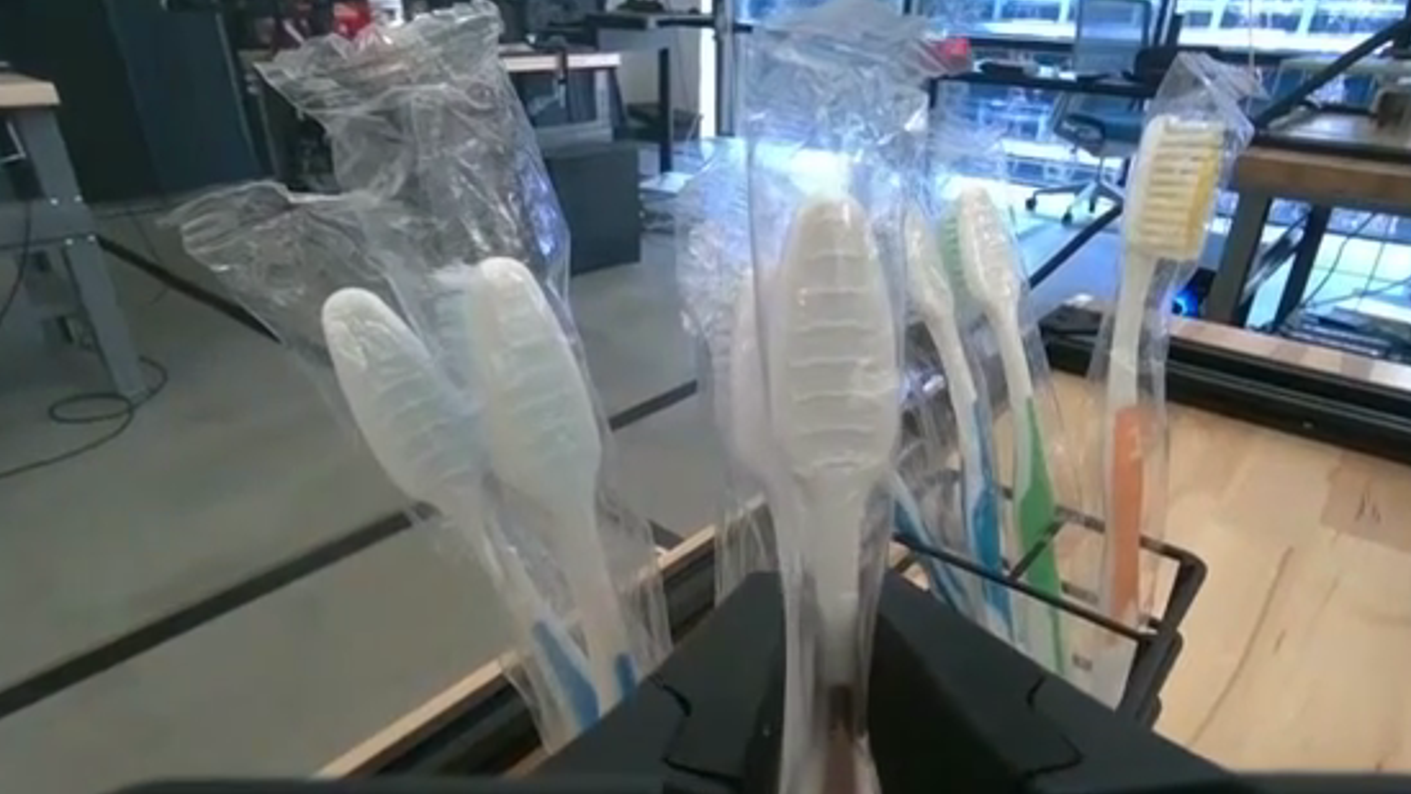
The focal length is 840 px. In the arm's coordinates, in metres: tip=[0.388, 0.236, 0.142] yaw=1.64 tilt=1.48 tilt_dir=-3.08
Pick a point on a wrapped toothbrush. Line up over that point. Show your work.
Wrapped toothbrush: at (828, 389)
Where the gripper would land: (827, 592)
Error right in the picture ~ -0.002 m
Error up in the picture ~ 0.001 m
Picture right, in the arm's axes = (cos(yaw), sin(yaw)) = (cos(1.64), sin(1.64)) = (-0.069, 0.998)
Picture up, in the arm's axes = (-sin(yaw), cos(yaw)) = (-0.998, -0.069)
Move = error right * picture right + error up * picture up = -0.002 * (-0.069, 0.998) + 0.001 * (-0.998, -0.069) = (-0.001, -0.002) m
Target = tip + move = (0.388, 0.236) + (-0.001, -0.002) = (0.387, 0.234) m
Distance to move = sqrt((-0.001)**2 + (-0.002)**2) = 0.002 m
Lined up already (within 0.02 m)? 0.002 < 0.02, so yes
